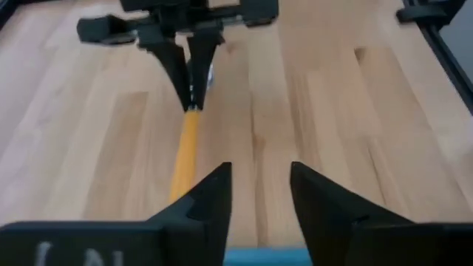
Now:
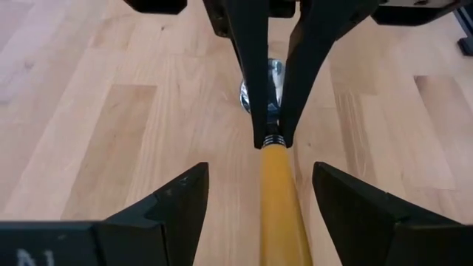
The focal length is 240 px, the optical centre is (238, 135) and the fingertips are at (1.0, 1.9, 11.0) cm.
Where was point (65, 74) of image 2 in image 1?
[83, 94]
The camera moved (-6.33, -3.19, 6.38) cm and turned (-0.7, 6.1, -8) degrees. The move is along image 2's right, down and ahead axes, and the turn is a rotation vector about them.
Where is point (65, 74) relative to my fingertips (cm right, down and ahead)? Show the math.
In image 1: (83, 94)
Lens distortion: small
Without the rotation = (83, 94) rotated by (0.7, -6.1, 8) degrees = (52, 63)
Parallax in x = 52 - 65 = -13 px
Pixels from centre = 52 - 238 = -186 px
Depth = (focal length · move right - pixels from centre · move ahead) / parallax = (240 · (-6.33) - (-186) · 6.38) / (-13) = (-1519.2 - (-1186.68)) / (-13) = -332.52 / (-13) = 25.6 cm
Right of the camera ≈ -18.7 cm
Down from the camera ≈ -6.6 cm
Offset = (right, down, depth) - fingertips = (-18.7, -6.6, 25.6) - (1.0, 1.9, 11.0) = (-19.7, -8.5, 14.6) cm
Is that point where the fingertips would close? no
